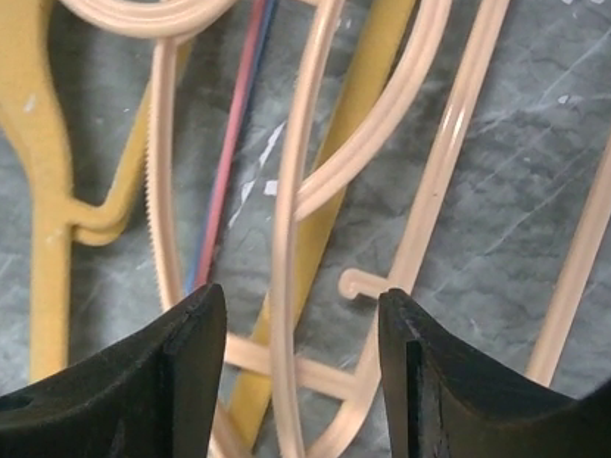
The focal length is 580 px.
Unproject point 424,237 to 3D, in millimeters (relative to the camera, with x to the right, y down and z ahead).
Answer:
(39, 3, 189)

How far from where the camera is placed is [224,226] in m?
0.21

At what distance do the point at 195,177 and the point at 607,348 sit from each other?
15.9 cm

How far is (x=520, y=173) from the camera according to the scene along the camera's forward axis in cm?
20.2

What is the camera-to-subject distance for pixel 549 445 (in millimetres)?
47

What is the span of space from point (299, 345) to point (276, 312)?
0.133ft

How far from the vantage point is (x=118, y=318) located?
0.21 m

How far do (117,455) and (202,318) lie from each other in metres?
0.05

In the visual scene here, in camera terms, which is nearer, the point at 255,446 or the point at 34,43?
the point at 34,43

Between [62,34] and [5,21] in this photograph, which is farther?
[62,34]

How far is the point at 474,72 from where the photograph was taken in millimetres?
190

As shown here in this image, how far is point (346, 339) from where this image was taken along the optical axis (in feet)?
0.68

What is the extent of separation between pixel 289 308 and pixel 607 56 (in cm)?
14.2

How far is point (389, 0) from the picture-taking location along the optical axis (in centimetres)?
19.8

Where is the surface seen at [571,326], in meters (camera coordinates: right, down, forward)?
(0.094, 0.034, 0.201)

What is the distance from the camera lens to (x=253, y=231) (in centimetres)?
20.8

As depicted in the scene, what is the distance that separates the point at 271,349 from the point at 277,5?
12.0 centimetres

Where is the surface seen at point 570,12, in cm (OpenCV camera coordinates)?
(9.3, -7.6, 19.9)

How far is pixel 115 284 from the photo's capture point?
8.30 inches

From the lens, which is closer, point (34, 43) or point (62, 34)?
point (34, 43)

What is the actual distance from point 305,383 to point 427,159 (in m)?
0.09
